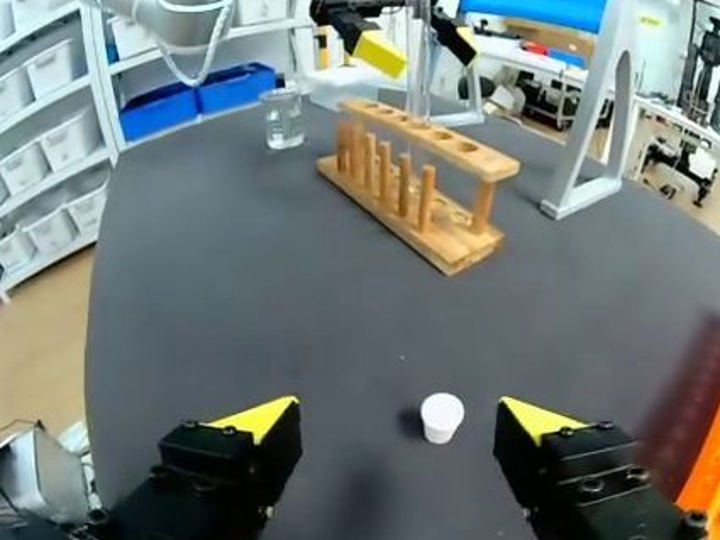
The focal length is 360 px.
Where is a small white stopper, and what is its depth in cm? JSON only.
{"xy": [443, 415], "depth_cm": 17.0}
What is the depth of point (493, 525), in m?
0.145
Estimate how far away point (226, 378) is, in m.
0.209
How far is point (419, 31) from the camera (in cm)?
24.6
